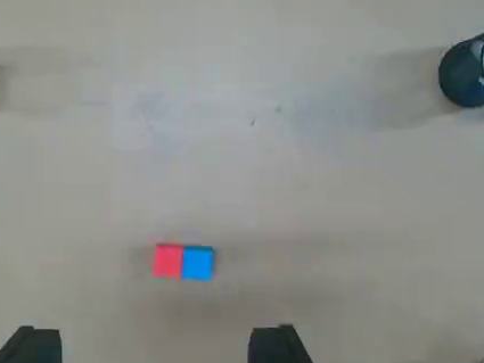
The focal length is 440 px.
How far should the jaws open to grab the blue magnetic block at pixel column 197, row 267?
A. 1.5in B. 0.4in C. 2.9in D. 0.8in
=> A.
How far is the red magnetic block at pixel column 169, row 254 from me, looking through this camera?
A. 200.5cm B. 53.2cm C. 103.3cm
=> B.
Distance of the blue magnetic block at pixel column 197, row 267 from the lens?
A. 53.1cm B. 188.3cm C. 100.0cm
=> A.
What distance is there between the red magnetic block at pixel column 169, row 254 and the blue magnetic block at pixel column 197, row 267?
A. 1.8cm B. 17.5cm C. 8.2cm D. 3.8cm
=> D.
